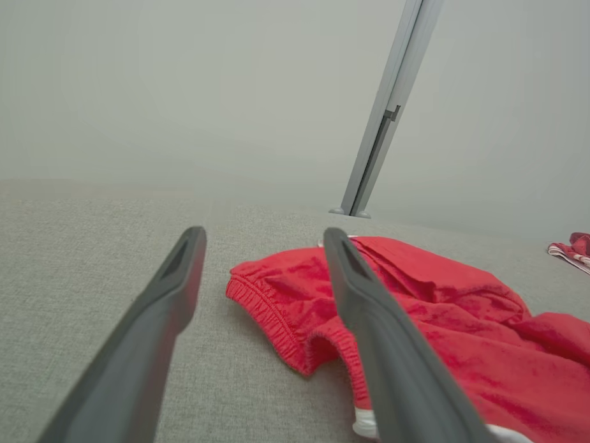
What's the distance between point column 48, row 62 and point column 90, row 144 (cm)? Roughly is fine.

Close to 18 cm.

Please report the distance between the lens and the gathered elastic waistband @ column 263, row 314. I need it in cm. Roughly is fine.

Around 22 cm.

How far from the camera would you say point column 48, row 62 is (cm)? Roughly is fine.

Its depth is about 58 cm.

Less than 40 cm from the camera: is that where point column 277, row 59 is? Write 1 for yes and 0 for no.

0

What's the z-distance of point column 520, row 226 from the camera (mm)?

862 mm or so.

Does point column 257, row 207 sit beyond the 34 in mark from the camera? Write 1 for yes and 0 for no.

0

